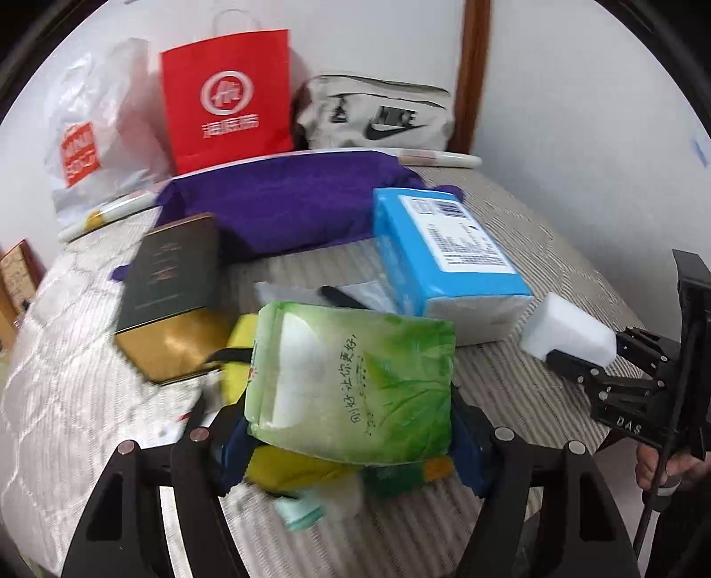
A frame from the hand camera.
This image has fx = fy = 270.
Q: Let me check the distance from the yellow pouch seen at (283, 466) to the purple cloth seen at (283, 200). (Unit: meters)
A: 0.322 m
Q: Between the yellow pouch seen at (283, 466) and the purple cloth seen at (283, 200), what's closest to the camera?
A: The yellow pouch
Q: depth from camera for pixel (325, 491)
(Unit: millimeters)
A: 117 mm
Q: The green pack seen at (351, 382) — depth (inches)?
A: 3.4 in
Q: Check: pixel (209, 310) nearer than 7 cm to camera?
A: No
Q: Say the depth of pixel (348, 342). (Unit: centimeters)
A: 9.3 cm
